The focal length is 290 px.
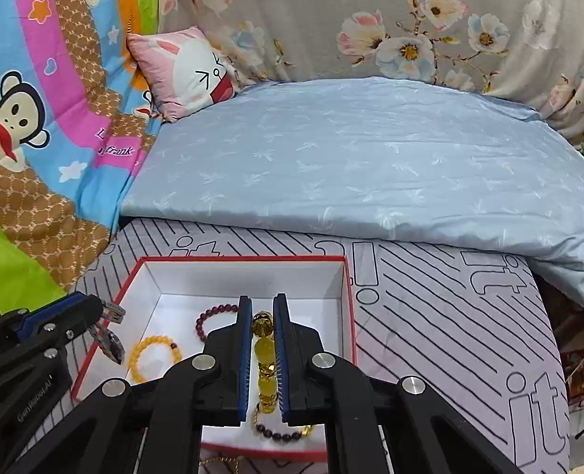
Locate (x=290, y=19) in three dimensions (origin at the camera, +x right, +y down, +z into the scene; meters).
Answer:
(0.016, -0.767, 0.824)

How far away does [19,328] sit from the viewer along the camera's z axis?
0.099m

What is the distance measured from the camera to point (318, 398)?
6.6cm

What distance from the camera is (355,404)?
59 millimetres

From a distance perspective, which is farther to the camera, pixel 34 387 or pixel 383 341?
pixel 383 341

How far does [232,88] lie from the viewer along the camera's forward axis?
3.364 ft

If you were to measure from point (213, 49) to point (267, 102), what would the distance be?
1.164ft

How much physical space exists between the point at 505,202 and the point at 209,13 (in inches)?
44.28

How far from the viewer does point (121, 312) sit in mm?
169

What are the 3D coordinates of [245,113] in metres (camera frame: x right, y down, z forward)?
(-0.131, -0.362, 0.790)

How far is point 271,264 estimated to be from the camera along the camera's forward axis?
294 mm

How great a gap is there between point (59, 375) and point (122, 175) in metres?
0.521

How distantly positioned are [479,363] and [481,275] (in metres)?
0.130

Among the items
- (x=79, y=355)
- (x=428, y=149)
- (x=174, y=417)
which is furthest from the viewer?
(x=428, y=149)

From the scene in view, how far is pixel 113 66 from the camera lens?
61.8 centimetres

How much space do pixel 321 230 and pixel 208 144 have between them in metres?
0.380

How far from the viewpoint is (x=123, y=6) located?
559 mm

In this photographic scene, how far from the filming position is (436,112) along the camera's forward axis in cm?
73.4

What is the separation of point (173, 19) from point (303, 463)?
126.1 centimetres

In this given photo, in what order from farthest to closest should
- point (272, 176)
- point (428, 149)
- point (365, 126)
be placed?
point (365, 126)
point (428, 149)
point (272, 176)

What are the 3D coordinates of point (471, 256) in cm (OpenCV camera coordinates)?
(25.0, 2.8, 34.7)

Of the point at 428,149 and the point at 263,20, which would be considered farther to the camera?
the point at 263,20

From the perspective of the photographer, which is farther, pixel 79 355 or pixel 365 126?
pixel 365 126
